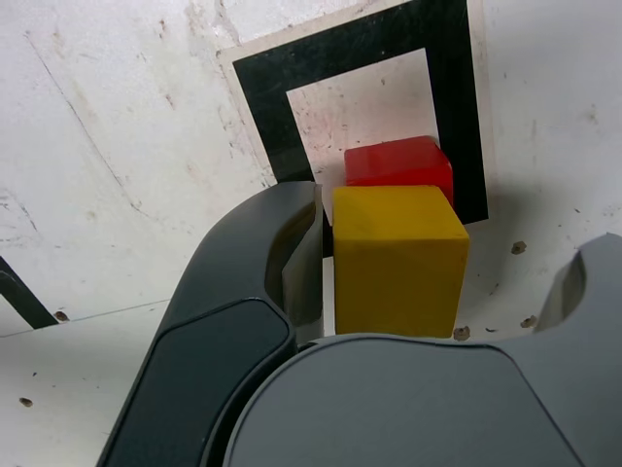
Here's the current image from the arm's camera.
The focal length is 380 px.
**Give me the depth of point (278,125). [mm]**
about 172 millimetres

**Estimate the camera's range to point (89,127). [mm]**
about 174 millimetres

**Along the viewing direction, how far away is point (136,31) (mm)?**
about 154 millimetres

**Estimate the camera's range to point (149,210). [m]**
about 0.195 metres

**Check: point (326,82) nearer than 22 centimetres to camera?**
yes

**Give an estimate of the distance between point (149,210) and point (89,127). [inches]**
about 1.8 inches

